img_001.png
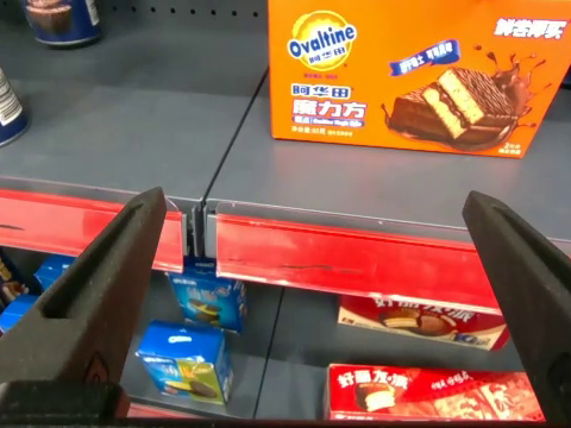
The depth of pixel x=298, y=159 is twenty-eight centimetres.
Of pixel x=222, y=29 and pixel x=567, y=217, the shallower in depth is pixel x=567, y=217.
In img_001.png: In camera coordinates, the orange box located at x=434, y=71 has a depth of twenty-five centimetres.
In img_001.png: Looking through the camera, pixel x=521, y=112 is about twenty-six centimetres away.
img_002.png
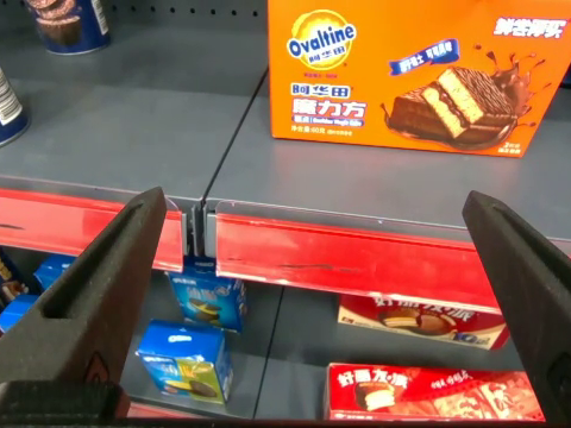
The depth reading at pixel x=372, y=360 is sixty-one centimetres.
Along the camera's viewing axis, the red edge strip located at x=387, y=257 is twenty-three centimetres out.
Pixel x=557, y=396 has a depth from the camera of eight centimetres.
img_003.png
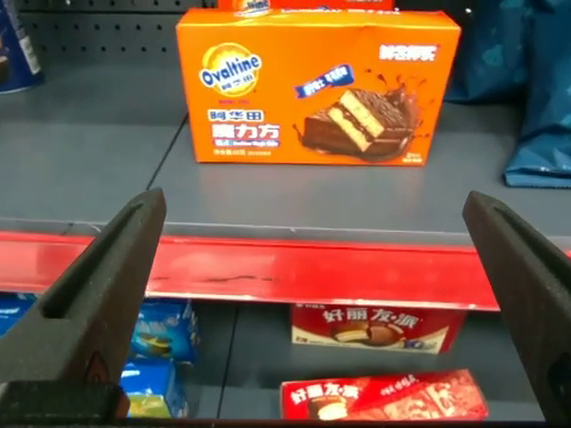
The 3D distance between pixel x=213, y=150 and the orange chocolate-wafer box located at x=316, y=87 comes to nine centimetres.
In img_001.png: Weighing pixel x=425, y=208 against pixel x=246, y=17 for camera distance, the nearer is pixel x=425, y=208.
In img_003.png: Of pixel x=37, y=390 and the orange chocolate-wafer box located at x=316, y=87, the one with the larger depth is the orange chocolate-wafer box located at x=316, y=87.
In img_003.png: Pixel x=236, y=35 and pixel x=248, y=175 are ten centimetres apart.
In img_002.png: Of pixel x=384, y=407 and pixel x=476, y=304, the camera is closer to pixel x=476, y=304.
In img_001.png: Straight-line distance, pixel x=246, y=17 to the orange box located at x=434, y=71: twenty-eight centimetres.
